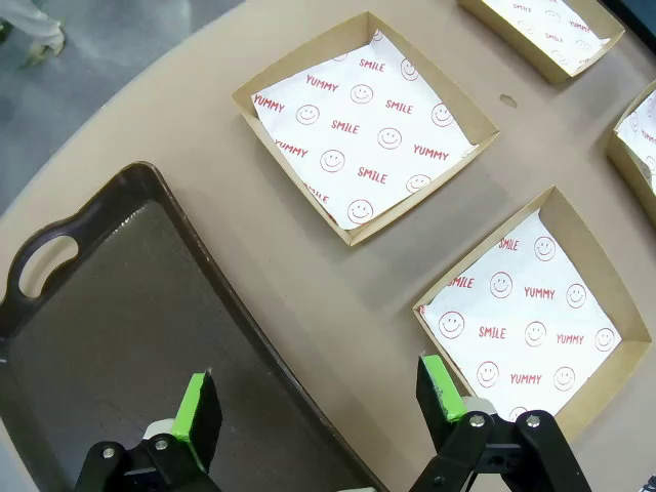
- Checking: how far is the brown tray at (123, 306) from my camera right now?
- About 26.0cm
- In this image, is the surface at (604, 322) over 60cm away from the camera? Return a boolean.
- False
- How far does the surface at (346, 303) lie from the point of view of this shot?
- About 24.9cm
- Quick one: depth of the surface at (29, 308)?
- About 26.6cm
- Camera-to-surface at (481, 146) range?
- About 24.2cm
